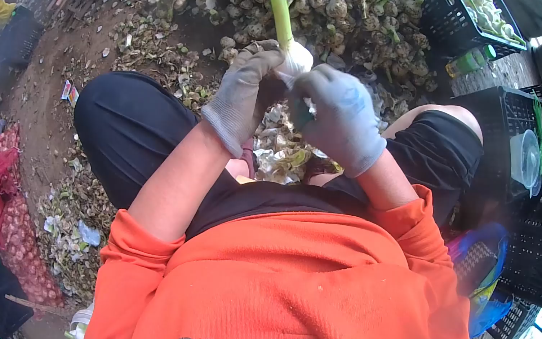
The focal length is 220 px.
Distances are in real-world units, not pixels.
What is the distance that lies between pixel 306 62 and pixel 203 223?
237 mm

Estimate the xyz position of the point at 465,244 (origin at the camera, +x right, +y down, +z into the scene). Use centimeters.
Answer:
(52.2, 18.8, 39.9)

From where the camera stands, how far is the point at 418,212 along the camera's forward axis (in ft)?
0.743

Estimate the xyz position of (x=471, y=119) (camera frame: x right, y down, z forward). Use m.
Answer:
(0.343, -0.093, 0.257)

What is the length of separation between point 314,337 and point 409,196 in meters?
0.208

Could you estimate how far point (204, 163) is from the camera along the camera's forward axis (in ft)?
0.792

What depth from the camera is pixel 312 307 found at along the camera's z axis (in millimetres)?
132

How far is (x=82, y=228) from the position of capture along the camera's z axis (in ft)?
2.193

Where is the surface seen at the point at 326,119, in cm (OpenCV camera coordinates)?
(5.7, -5.2, 22.2)

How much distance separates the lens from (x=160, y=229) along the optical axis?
0.744ft

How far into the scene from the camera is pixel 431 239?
0.231m

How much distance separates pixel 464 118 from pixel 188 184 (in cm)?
43.0

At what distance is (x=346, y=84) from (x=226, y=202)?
0.692 ft

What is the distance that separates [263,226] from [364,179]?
0.131m

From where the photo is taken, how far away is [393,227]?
0.239 meters

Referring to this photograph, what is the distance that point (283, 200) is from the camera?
0.847 feet

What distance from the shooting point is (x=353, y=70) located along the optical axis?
61.1cm
